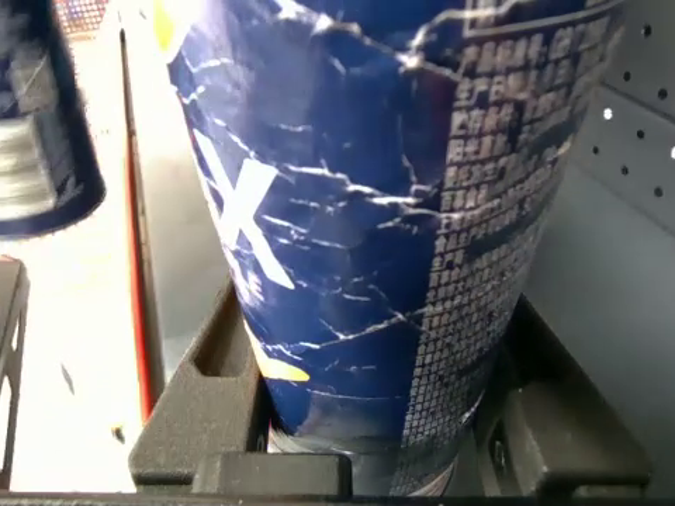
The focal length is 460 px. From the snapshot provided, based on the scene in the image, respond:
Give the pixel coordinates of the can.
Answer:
[374, 224]

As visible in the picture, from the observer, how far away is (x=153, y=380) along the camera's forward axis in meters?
0.197

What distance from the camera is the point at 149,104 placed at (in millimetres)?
408

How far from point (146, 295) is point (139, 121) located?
0.699 ft

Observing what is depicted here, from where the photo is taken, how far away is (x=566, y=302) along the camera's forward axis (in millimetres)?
249

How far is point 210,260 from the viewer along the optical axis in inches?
9.79

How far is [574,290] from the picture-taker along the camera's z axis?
0.252 metres

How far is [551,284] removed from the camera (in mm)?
260

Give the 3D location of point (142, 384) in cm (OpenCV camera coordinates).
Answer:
(-8.3, 5.6, 19.4)

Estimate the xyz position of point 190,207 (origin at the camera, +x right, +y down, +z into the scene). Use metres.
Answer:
(-0.092, -0.029, 0.287)

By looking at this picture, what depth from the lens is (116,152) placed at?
349mm

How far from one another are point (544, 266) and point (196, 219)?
0.208m

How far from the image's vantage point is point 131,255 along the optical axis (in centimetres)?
25.5
